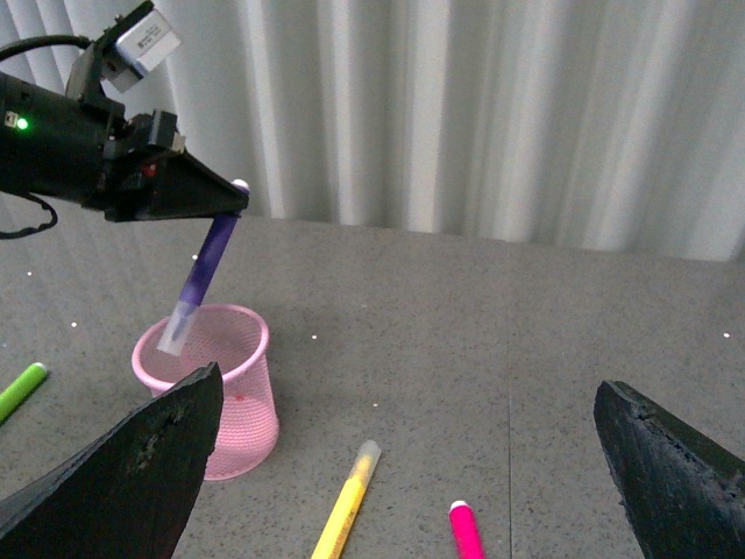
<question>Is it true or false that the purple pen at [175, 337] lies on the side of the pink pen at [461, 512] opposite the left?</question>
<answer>false</answer>
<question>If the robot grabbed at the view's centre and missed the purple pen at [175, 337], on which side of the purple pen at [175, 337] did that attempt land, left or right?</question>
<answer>right</answer>
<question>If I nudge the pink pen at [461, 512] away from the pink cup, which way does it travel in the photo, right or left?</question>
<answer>right</answer>
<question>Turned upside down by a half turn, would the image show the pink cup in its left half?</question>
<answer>no</answer>
